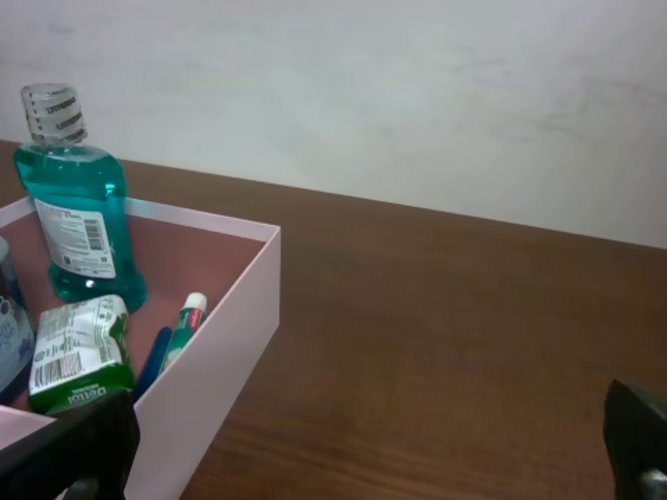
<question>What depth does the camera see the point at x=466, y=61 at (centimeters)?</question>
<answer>roughly 52.7 cm</answer>
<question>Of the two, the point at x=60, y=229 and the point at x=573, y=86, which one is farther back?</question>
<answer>the point at x=573, y=86</answer>
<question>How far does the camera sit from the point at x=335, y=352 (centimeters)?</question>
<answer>roughly 36.0 cm</answer>
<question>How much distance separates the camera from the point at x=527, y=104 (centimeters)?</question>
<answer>roughly 53.4 cm</answer>
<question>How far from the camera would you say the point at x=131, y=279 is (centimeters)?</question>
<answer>roughly 36.8 cm</answer>
